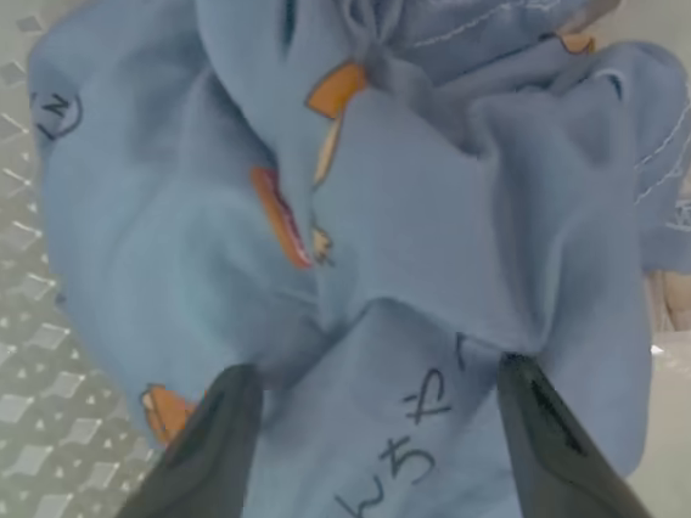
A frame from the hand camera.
[request] I'd like the distance from the camera to pixel (664, 508). Tell me briefly.
[reply] The depth of pixel (664, 508) is 177 mm.
[request] How far does pixel (51, 501) lie from the point of view of this shot? Tell me briefly.
[reply] In camera coordinates, pixel (51, 501) has a depth of 144 mm.
[request] So how far away from us is pixel (496, 69) in this picture? Tell me briefly.
[reply] Measured from the camera, pixel (496, 69) is 139 mm away.
[request] Compute the norm of the vector from pixel (677, 359) to pixel (496, 69). Tell me briefly.
[reply] Straight-line distance, pixel (677, 359) to pixel (496, 69): 105 mm.
[request] Pixel (104, 442) to pixel (664, 508), how far? Tell me briefly.
[reply] Pixel (104, 442) and pixel (664, 508) are 165 mm apart.
[request] In this image, is pixel (104, 442) over 290 mm away from the camera?
[reply] no
[request] Along the viewing direction, how far away is pixel (52, 516)? Tell me briefly.
[reply] From the viewpoint of this photo, pixel (52, 516) is 143 mm away.
[request] Pixel (52, 516) and pixel (51, 501): distance? Tell me briefly.
[reply] In the real scene, pixel (52, 516) and pixel (51, 501) are separated by 3 mm, point to point.
